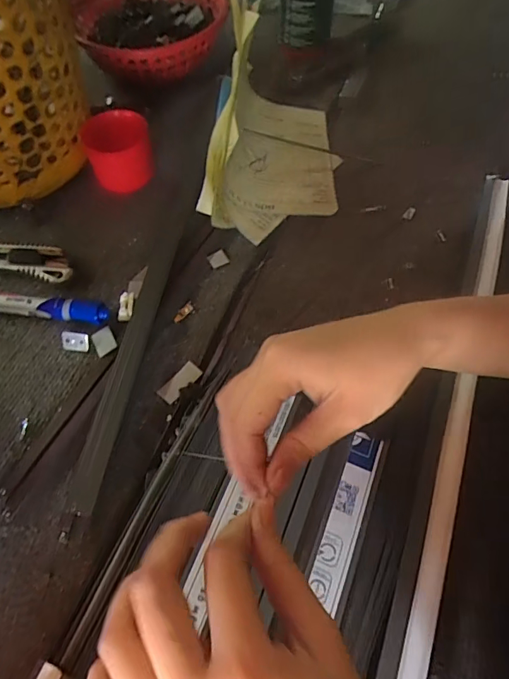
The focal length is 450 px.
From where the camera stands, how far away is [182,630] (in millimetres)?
168

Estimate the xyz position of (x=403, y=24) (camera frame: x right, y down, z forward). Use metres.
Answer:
(0.204, -0.431, 0.612)

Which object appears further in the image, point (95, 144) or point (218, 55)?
point (218, 55)

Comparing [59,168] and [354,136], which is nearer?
[59,168]

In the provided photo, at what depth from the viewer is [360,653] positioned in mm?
262

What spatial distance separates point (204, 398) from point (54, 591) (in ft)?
0.508

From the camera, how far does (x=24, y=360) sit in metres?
0.368

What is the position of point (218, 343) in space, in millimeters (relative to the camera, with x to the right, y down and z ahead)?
(-30, 4, 378)

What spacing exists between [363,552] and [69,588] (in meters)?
0.189

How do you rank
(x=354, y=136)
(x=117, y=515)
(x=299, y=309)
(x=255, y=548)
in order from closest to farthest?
1. (x=255, y=548)
2. (x=117, y=515)
3. (x=299, y=309)
4. (x=354, y=136)

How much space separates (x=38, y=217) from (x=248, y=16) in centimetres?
24.8

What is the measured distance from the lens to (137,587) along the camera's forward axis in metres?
0.174

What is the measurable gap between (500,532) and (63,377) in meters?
0.339

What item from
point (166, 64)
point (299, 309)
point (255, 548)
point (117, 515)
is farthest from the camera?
point (166, 64)

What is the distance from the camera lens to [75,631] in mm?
272

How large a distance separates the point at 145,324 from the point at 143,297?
2.8 centimetres

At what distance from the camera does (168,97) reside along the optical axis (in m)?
0.501

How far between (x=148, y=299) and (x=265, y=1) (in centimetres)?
47.7

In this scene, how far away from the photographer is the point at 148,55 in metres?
0.466

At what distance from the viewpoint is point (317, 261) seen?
1.404 feet

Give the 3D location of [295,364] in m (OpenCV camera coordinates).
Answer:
(0.021, 0.013, 0.234)

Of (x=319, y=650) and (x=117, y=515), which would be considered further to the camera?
(x=117, y=515)

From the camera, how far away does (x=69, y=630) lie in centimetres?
27.5
